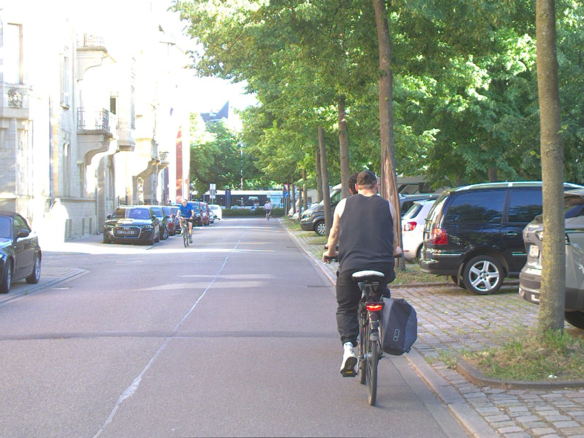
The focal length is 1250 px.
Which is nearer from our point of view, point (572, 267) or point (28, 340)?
point (572, 267)

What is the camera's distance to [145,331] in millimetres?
14232

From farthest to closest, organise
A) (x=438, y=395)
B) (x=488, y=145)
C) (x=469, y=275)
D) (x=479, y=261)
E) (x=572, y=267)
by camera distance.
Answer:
(x=488, y=145), (x=469, y=275), (x=479, y=261), (x=572, y=267), (x=438, y=395)

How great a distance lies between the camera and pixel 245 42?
2256cm

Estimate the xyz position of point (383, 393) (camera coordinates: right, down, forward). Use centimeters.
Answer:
(67, 127, 918)

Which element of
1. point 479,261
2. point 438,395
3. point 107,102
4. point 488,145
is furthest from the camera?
point 107,102

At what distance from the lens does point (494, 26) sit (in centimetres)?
2089

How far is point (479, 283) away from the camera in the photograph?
19701 millimetres

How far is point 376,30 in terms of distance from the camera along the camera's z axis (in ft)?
74.6

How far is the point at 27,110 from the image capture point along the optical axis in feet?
135

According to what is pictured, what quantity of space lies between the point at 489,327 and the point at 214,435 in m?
7.08

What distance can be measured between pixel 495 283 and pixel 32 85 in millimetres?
25089

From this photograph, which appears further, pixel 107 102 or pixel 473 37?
pixel 107 102

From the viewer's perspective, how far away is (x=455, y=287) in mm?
21336

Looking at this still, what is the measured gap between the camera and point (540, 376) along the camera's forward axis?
990 centimetres

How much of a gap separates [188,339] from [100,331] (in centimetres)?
150

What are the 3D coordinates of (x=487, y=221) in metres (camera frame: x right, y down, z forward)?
(3.06, 0.03, 19.68)

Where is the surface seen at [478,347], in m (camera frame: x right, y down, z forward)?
(1.84, 1.26, 12.41)

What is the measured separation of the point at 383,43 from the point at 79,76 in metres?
29.4

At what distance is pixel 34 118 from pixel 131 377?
32.2 metres

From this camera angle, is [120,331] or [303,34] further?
[303,34]

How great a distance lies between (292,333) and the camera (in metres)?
14.1

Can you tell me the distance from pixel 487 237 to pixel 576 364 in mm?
9565
